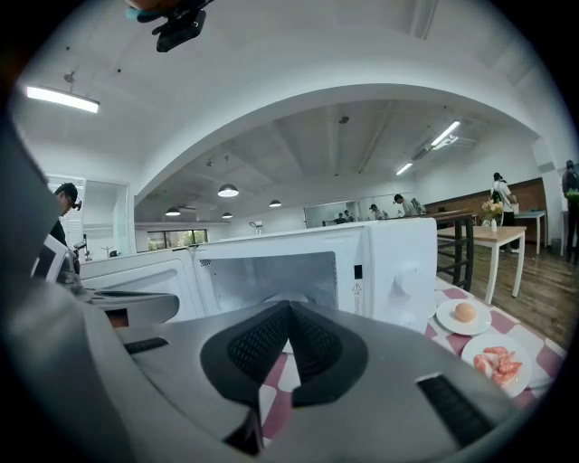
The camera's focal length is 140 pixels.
Prompt: How far does the camera sit from the surface at (x=346, y=263)? Reply in plain English.
Response: 7.2 inches.

Prompt: Guess how far the surface at (x=286, y=105) is from the lens. Reply in plain English.
Response: 37.9 inches.

Prompt: Is the surface at (x=226, y=231) at less than 130 inches from the camera?
Response: no

Prompt: I want to know how far the surface at (x=284, y=269) is from the camera. Reply in plain English.
Response: Approximately 18.5 inches.

Prompt: Say the depth of the surface at (x=275, y=190). Reply in plain English.
Response: The surface at (x=275, y=190) sits about 177.5 inches away.

Prompt: how far is the surface at (x=286, y=105) from the surface at (x=403, y=297) in real life
Reply in plain English.
Response: 57.7 inches or so.

